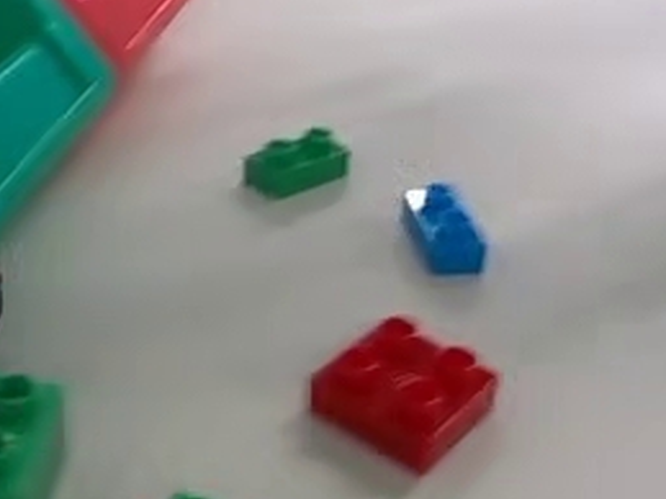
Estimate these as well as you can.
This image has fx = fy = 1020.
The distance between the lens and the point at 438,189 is 12.4 in.
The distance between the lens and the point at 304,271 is 11.2 in.
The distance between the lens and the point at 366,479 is 8.6 in.
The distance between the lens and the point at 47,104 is 11.1 in.
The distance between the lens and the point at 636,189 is 13.5 in.
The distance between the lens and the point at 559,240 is 12.3 in.
